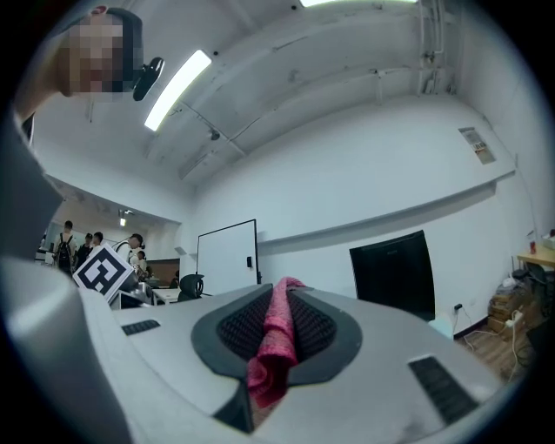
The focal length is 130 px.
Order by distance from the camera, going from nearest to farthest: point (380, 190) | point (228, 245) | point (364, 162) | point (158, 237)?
point (380, 190), point (364, 162), point (228, 245), point (158, 237)

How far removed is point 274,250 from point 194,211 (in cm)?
210.0

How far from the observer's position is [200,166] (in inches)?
88.30

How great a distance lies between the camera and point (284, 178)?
1.54 m

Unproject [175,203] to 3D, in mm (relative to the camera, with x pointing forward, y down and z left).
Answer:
(2376, -396, 2184)

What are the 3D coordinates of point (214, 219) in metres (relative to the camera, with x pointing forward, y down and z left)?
(2.065, -0.035, 1.053)

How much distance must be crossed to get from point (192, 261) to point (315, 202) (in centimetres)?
240.5

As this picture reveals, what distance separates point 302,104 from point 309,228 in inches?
63.45

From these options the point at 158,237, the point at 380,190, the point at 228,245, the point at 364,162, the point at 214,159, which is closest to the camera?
the point at 380,190

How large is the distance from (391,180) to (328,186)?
2.014ft

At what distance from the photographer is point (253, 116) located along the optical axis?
160.1cm

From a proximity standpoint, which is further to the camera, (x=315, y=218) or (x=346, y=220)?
(x=315, y=218)

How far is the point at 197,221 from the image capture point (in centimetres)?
234.0

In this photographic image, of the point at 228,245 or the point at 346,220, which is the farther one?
the point at 228,245

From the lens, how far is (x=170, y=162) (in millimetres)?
2172

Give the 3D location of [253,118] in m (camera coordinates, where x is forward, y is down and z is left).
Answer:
(1.643, -1.541, 0.359)

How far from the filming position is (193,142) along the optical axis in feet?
6.16

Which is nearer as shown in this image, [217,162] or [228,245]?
[228,245]

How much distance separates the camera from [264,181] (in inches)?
66.78

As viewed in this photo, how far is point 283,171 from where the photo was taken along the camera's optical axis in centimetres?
158.4

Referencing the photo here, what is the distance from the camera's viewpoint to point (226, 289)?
1.37 metres

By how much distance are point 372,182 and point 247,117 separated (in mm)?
1864

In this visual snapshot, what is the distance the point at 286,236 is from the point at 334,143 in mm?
1210
